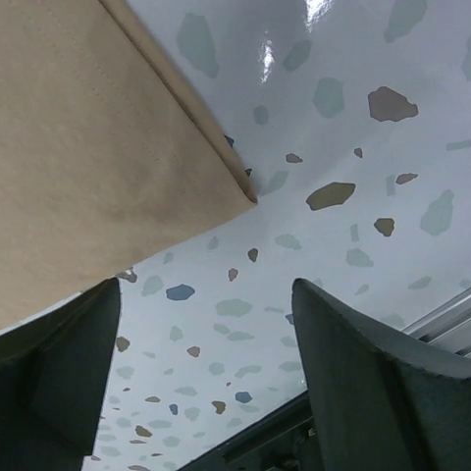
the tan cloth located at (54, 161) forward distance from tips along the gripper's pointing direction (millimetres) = 47
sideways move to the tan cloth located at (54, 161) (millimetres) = left: 63
